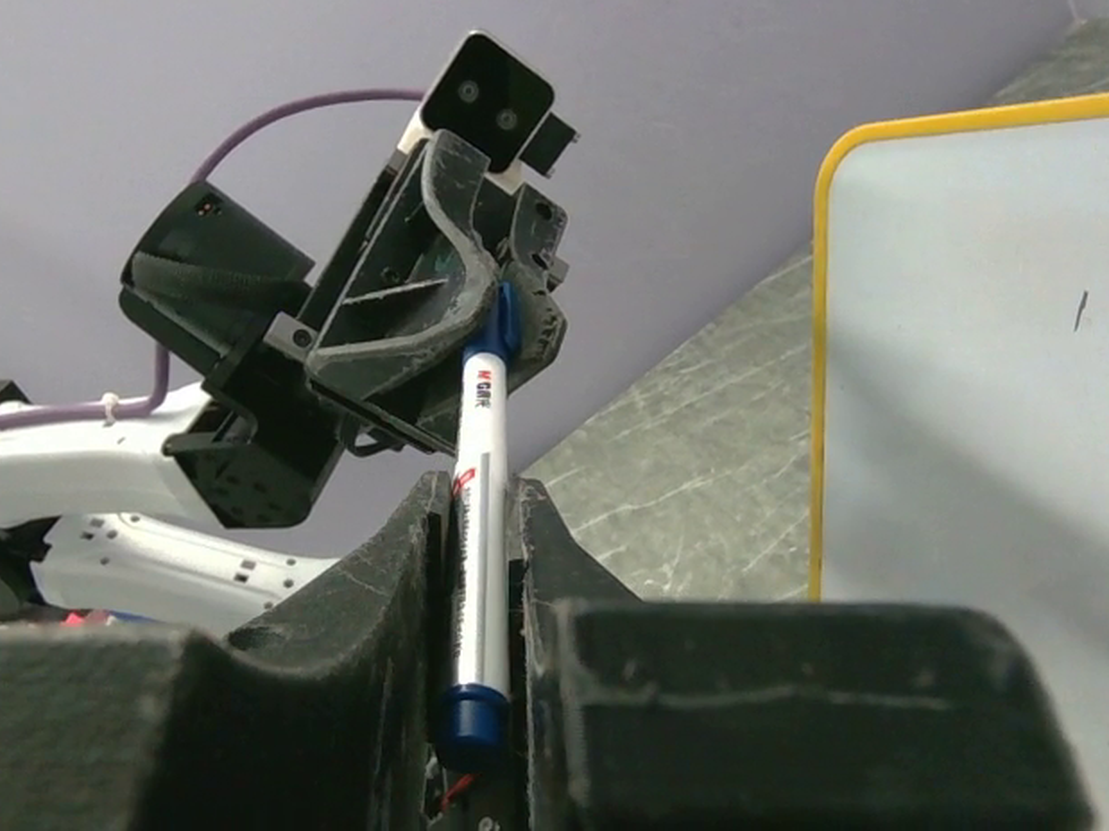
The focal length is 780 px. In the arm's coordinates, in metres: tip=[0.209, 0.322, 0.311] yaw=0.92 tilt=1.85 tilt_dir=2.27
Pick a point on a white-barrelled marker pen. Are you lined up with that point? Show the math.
White-barrelled marker pen: pixel (481, 402)
Going straight down, the gripper lands at: (487, 495)
Offset right in the picture: about 0.003 m
Offset up in the picture: about 0.022 m
Picture right, in the arm's axes = (cos(yaw), sin(yaw)) = (cos(0.92), sin(0.92)) = (0.606, 0.796)
Picture up, in the arm's axes = (-sin(yaw), cos(yaw)) = (-0.796, 0.606)
Move = offset right * picture right + offset up * picture up = 0.003 * (0.606, 0.796) + 0.022 * (-0.796, 0.606) = (-0.016, 0.016) m
New position = tip + move = (0.209, 0.322) + (-0.016, 0.016) = (0.193, 0.338) m
Distance to move = sqrt((-0.016)^2 + 0.016^2) = 0.023 m
Lined up (within 0.02 m)? 0.023 >= 0.02, so no
